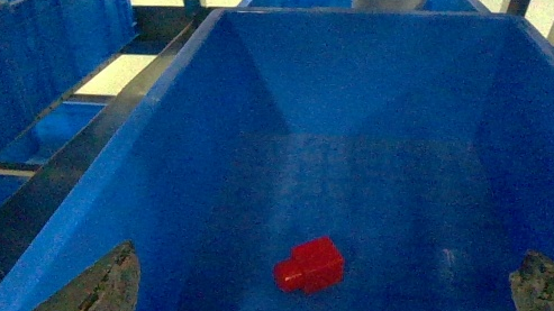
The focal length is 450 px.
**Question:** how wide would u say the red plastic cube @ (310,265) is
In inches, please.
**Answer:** Approx. 1.7 in

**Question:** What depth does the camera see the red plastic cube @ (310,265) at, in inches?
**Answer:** Approx. 15.5 in

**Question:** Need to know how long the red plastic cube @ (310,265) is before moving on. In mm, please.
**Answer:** Approx. 62 mm

